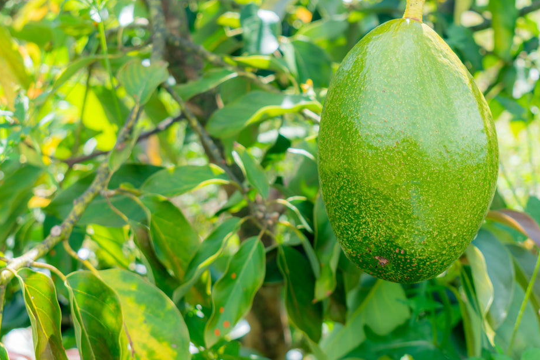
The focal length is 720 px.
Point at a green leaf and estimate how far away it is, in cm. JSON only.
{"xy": [256, 110], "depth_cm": 52.4}
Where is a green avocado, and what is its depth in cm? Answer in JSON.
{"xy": [404, 154], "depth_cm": 36.8}
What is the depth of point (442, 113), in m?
0.372
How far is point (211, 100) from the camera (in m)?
0.664
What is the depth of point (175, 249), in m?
0.485
